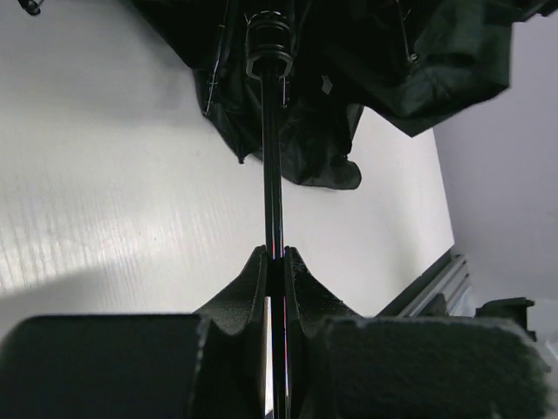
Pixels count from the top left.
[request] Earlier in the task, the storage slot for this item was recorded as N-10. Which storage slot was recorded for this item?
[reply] The recorded storage slot was N-10.
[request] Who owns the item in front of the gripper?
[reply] I can't tell who owns it from the photo.
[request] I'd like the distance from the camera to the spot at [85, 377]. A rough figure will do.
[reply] 3 centimeters.
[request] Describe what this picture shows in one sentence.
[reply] A dark gripper at the bottom lines up with the thin black shaft of what looks like an umbrella, with loose black fabric at the top, over a pale, shiny surface.
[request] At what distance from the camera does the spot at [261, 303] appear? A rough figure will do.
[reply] 9 centimeters.
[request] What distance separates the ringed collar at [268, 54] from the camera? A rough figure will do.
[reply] 14 centimeters.
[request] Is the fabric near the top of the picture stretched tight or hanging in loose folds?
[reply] It is hanging in loose folds.
